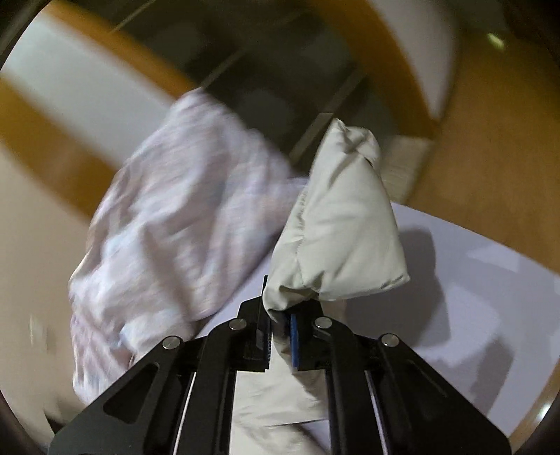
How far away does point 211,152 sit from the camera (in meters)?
0.36

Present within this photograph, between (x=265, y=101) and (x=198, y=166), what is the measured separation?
2.239 feet

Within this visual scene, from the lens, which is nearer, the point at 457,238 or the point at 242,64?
the point at 457,238

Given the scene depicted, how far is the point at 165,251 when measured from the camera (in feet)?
1.15

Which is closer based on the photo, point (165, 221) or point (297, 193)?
point (165, 221)

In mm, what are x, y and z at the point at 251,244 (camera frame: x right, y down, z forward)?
(-49, 28, 376)

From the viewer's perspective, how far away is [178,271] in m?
0.37

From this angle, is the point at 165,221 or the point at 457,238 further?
the point at 165,221

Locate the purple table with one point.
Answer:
[473, 297]

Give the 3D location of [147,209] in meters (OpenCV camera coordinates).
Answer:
(-0.238, -0.033, 0.337)

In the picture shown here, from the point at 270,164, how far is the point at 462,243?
34.1 centimetres

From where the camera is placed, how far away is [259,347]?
0.249 feet

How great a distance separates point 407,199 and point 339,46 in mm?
946

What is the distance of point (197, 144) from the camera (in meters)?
0.36

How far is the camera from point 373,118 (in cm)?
111.3

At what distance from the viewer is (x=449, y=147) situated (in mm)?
915

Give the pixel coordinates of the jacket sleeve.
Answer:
(339, 238)

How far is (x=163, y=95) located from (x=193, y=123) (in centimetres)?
14.7

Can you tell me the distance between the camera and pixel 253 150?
402mm
